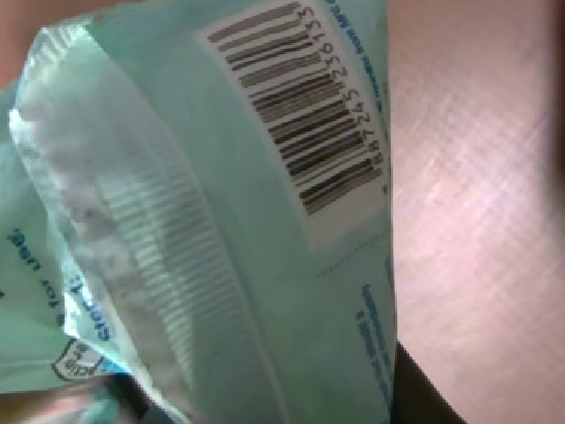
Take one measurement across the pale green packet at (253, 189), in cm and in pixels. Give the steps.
Physical span ~ 4.7 cm
Edge pixels: (41, 195), (389, 186)
Span in the image = sqrt((389 - 41)**2 + (195 - 186)**2) = 348 px
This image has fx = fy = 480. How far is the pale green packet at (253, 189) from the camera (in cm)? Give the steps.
Distance from the camera = focal length * physical span / span in the image = 480 * 4.7 / 348 = 6.5 cm
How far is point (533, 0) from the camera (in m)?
0.111
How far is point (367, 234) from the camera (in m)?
0.067
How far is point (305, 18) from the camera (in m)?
0.068
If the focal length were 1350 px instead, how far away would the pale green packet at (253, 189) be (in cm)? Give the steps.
Distance from the camera = focal length * physical span / span in the image = 1350 * 4.7 / 348 = 18.2 cm
